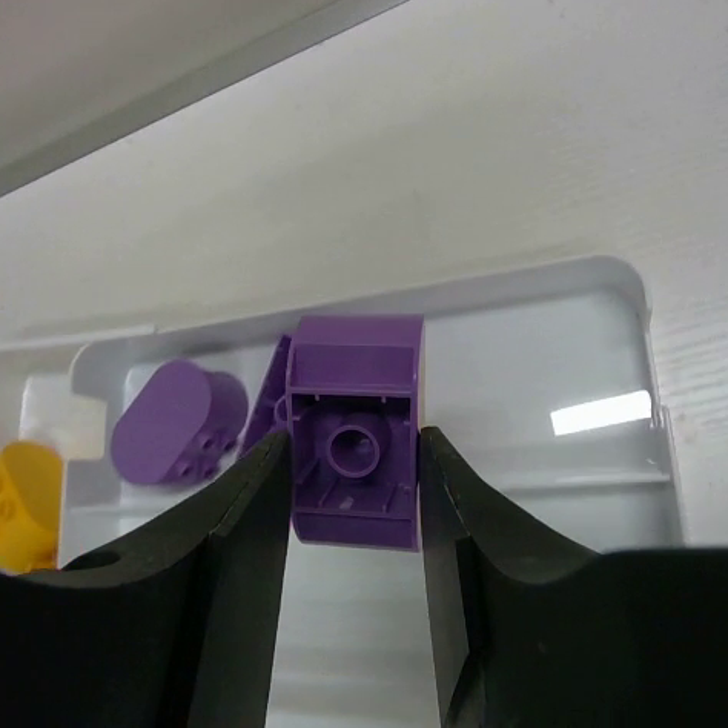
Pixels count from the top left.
what is distance of the purple brick at pixel (185, 420) to the camera
Give it in m. Number only.
0.269
At what distance from the camera does the white tray appear? Give it in m. Number only.
0.253
Would you say the purple brick at pixel (185, 420) is wider than 0.02 m? Answer yes or no.
yes
